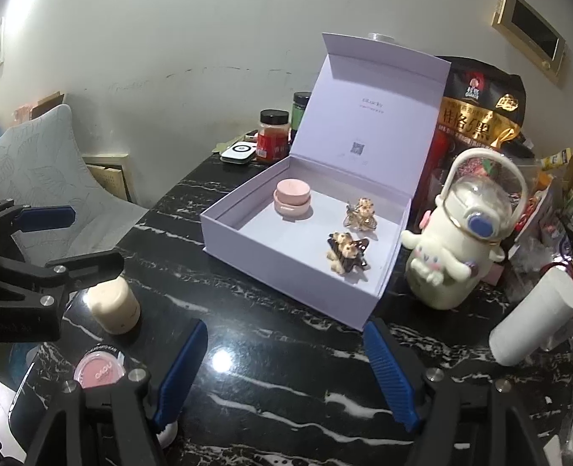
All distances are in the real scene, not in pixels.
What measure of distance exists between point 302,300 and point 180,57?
698mm

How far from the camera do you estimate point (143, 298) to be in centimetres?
26.8

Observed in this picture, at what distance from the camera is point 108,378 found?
153 mm

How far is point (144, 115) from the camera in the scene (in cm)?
68.3

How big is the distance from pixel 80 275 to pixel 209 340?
0.541 feet

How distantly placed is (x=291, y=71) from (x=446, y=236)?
1.684 feet

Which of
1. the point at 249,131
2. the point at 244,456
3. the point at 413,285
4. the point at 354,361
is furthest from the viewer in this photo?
the point at 249,131

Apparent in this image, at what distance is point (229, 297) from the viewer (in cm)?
28.3

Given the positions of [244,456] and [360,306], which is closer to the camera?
[244,456]

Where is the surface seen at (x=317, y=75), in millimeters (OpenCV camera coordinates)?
(71, -371, 523)

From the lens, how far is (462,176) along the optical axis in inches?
8.95

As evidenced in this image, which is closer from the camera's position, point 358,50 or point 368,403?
point 368,403

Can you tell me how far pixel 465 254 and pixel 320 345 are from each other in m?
0.178

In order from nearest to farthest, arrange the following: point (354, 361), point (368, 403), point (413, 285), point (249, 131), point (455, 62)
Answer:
1. point (368, 403)
2. point (354, 361)
3. point (413, 285)
4. point (455, 62)
5. point (249, 131)

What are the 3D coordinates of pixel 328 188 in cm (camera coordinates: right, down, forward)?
(7.3, -7.8, 44.6)

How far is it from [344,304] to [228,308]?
125 millimetres

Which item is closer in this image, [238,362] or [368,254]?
[238,362]

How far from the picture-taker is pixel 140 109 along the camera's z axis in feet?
2.199

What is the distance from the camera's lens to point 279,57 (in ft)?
1.693

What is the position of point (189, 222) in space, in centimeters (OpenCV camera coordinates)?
(-14.8, -1.7, 37.9)

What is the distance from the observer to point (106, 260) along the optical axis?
124mm

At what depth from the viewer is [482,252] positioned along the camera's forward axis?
20.9cm

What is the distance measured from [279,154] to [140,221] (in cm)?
30.4
